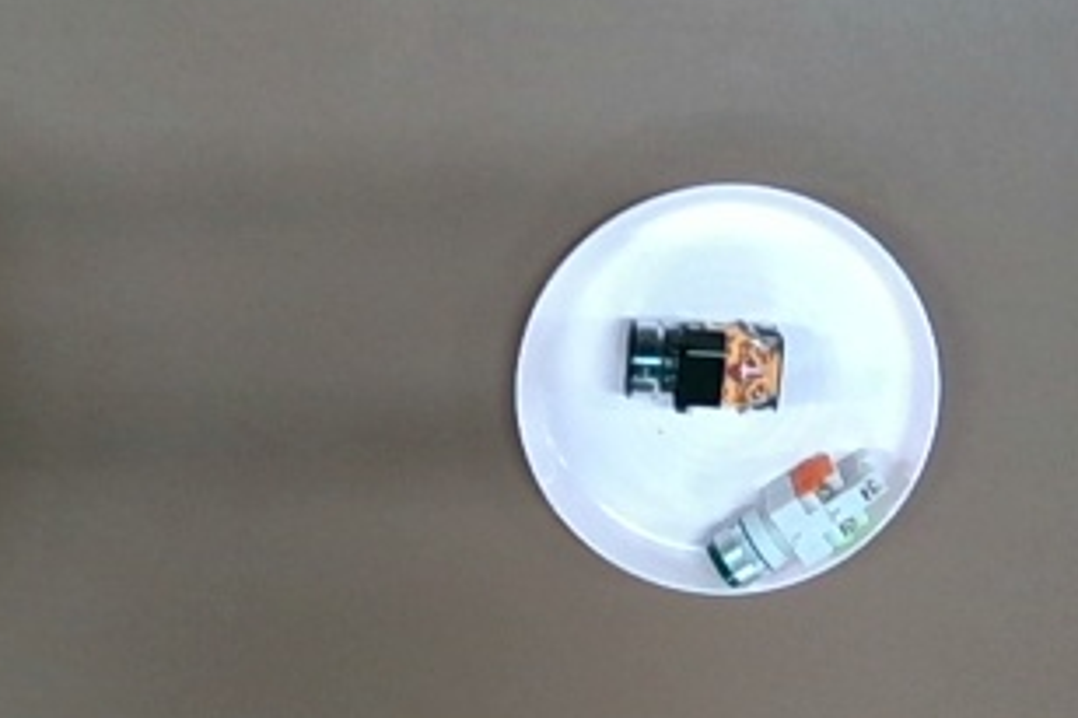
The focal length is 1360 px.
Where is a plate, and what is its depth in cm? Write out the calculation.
Location: (638, 478)
Edges: (516, 390), (939, 390)
Size in the image = 939 - 516 = 423 px
Actual size ≈ 18.7 cm
Distance = focal length × actual size / size in the image = 1360 × 18.7 / 423 = 60.1 cm
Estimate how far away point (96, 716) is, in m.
0.659
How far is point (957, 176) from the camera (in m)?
0.583
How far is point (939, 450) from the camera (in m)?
0.613
